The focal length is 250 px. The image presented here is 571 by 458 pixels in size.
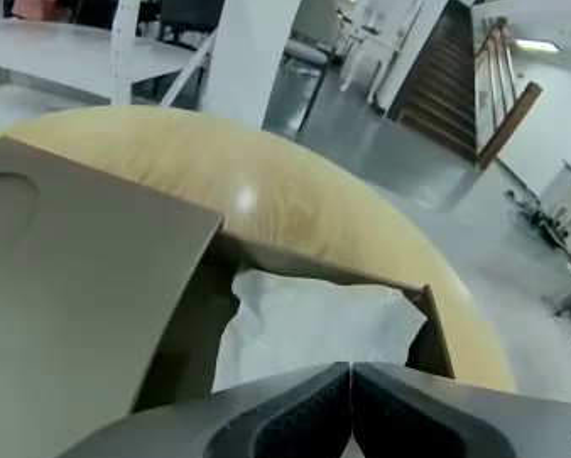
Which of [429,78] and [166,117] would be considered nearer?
[166,117]

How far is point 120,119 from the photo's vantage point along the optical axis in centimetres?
28.1

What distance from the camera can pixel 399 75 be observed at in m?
2.318

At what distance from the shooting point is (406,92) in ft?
7.752

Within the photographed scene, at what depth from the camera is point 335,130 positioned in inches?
66.76

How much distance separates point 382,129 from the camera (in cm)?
216.2

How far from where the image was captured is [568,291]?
4.224 feet

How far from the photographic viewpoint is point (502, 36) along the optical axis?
253.4 centimetres

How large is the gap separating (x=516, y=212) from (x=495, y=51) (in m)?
2.919

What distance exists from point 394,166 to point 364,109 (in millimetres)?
1268

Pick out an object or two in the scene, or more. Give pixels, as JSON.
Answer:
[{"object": "box", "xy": [19, 264]}]

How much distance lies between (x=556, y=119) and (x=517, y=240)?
303.0cm

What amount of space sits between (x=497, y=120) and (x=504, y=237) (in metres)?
2.270

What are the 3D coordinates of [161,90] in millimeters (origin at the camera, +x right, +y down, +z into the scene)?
(-728, -774, 1348)

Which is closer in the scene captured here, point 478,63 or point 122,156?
point 122,156

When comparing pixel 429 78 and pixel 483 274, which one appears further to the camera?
pixel 429 78

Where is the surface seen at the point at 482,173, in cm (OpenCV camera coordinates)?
(229.7, -70.3, 242.9)

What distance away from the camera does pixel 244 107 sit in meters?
1.094
